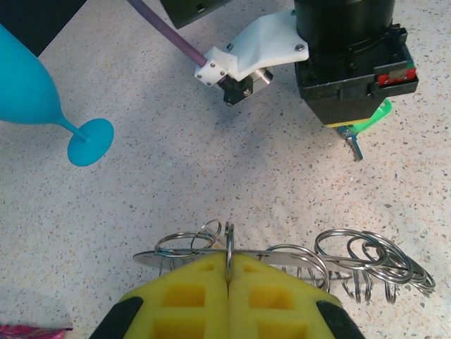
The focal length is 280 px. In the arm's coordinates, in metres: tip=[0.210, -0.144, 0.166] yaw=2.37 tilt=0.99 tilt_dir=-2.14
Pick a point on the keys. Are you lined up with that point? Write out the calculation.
Keys: pixel (354, 145)
Spot straight below the gripper: (287, 295)
Offset right in the picture ≈ 0.075 m
Offset up in the picture ≈ 0.126 m
Picture right, in the arm's axes = (cos(yaw), sin(yaw)) = (cos(2.37), sin(2.37)) = (-0.717, 0.697)
Picture up, in the arm's axes = (-sin(yaw), cos(yaw)) = (-0.697, -0.717)
Move = offset right · picture right + offset up · picture up = 0.075 · (-0.717, 0.697) + 0.126 · (-0.697, -0.717) = (-0.142, -0.038) m
Target = tip + move = (0.210, -0.144) + (-0.142, -0.038) = (0.068, -0.182) m
Distance to move = √((-0.142)² + (-0.038)²) = 0.147 m
Lined up (within 0.02 m)? 0.147 ≥ 0.02, so no
